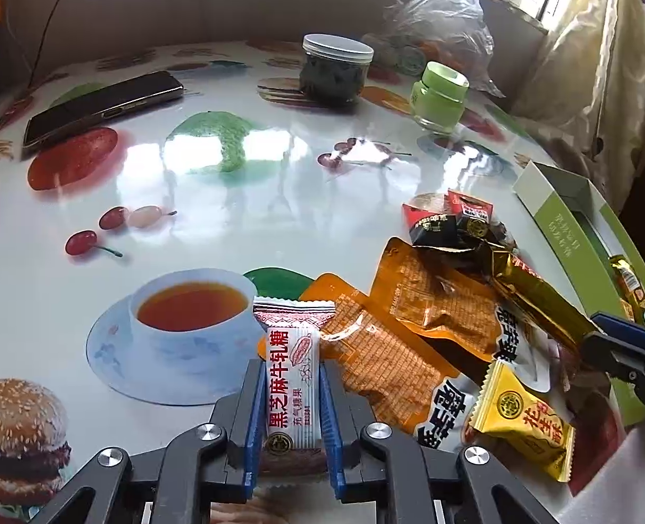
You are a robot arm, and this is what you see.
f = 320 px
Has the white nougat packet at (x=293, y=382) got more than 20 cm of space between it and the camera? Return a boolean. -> false
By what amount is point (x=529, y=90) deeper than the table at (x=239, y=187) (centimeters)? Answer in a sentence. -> My estimate is 39.2 cm.
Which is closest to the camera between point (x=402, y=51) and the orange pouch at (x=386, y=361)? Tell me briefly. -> Going with the orange pouch at (x=386, y=361).
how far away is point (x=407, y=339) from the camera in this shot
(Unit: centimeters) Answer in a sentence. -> It's about 14.4 cm away.
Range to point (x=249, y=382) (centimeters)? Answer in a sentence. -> The depth is 9.8 cm.
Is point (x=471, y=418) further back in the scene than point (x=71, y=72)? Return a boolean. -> false
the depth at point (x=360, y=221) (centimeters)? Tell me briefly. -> Maybe 19.5 cm.
